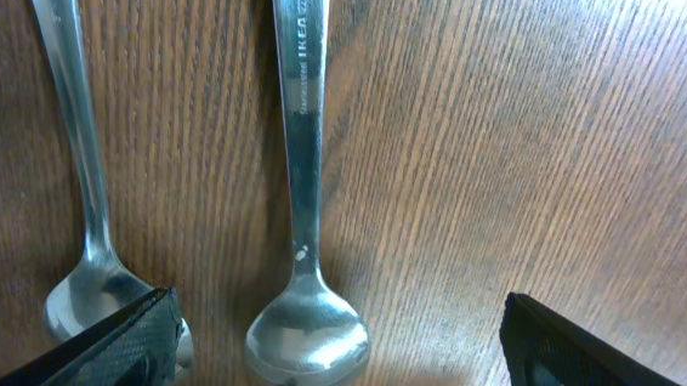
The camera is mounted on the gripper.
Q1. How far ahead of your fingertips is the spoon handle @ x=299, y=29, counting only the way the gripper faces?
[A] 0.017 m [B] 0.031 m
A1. B

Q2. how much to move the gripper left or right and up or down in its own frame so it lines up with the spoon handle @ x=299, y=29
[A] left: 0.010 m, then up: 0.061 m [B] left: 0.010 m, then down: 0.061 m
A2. A

